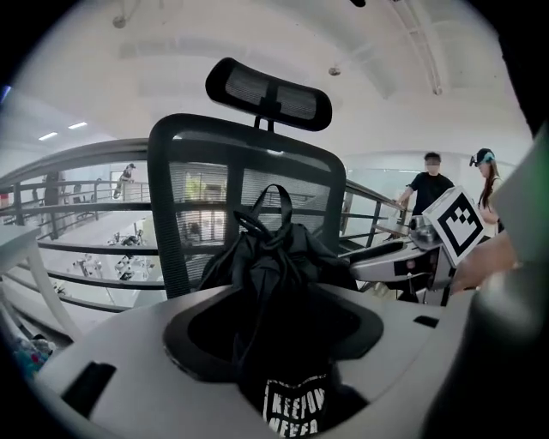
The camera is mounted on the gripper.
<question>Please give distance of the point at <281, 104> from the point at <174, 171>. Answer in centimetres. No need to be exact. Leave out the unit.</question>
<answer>35</answer>
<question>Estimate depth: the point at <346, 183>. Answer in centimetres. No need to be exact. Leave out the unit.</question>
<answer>80</answer>
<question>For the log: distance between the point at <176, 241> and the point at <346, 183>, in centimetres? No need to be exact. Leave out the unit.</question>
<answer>94</answer>
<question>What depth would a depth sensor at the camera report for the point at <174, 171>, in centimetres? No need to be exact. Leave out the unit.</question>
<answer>23</answer>
